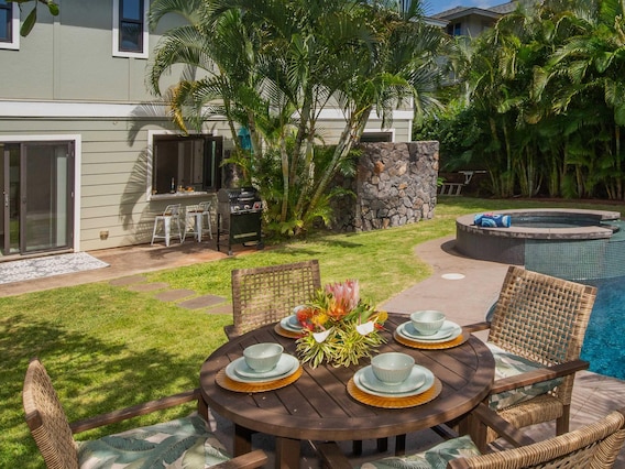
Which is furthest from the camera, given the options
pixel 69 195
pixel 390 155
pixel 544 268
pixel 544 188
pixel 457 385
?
pixel 544 188

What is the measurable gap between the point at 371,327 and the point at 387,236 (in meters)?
9.83

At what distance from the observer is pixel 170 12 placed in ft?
39.5

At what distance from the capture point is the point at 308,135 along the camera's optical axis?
12.2 meters

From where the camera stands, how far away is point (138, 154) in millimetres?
12483

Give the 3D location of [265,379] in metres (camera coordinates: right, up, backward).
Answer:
(-0.24, -0.74, -3.20)

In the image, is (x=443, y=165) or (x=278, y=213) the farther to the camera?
(x=443, y=165)

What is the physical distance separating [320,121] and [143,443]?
42.0 ft

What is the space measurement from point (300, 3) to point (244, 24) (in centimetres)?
104

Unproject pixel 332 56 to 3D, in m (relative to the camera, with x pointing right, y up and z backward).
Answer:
(0.35, 3.07, -10.75)

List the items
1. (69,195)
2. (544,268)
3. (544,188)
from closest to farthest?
(544,268) < (69,195) < (544,188)

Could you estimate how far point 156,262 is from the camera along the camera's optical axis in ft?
35.9

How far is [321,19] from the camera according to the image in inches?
415

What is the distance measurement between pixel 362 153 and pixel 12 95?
683 cm

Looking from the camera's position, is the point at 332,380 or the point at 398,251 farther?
the point at 398,251

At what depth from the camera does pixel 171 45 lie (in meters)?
11.3

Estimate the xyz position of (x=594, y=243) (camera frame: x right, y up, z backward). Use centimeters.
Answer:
(442, -15, -965)

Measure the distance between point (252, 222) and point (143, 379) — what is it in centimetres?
641

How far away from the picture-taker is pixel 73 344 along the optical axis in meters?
6.63

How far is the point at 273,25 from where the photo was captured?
10869 mm

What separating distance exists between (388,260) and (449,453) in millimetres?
7547

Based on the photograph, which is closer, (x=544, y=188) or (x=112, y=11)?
(x=112, y=11)

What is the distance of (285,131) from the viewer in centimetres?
1222
